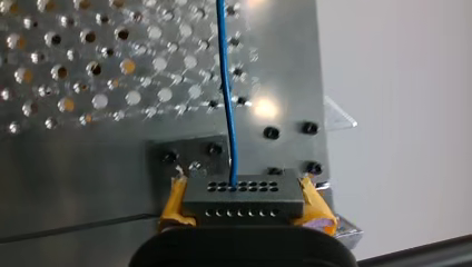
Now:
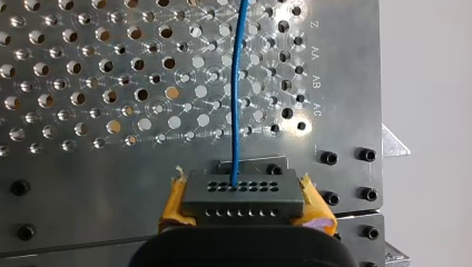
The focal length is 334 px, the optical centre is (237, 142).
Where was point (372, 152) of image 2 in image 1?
[314, 126]
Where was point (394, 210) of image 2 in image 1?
[344, 184]
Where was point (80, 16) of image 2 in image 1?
out of view
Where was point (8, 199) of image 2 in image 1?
out of view
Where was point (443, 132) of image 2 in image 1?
[388, 103]
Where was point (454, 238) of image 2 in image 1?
[405, 209]
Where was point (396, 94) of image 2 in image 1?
[339, 65]
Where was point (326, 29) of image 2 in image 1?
out of view
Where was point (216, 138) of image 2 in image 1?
[149, 117]
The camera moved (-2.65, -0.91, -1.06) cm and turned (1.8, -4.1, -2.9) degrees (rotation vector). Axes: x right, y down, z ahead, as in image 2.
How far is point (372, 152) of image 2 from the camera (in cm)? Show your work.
Same point in image 1: (314, 126)
Lens distortion: small
Corrected for the turn = (314, 126) rotated by (-1.8, 4.1, 2.9) degrees = (340, 141)
Parallax in x = 340 - 372 = -32 px
Pixels from centre = 340 - 237 = 103 px
Depth = (focal length × move right - pixels from centre × move ahead) / parallax = (334 × (-2.65) - 103 × (-1.06)) / (-32) = (-885.1 - (-109.18)) / (-32) = -775.92 / (-32) = 24.2 cm
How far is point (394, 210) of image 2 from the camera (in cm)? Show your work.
Same point in image 1: (344, 184)
Lens distortion: small
Corrected for the turn = (344, 184) rotated by (-1.8, 4.1, 2.9) degrees = (369, 202)
Parallax in x = 369 - 394 = -25 px
Pixels from centre = 369 - 237 = 132 px
Depth = (focal length × move right - pixels from centre × move ahead) / parallax = (334 × (-2.65) - 132 × (-1.06)) / (-25) = (-885.1 - (-139.92)) / (-25) = -745.18 / (-25) = 29.8 cm
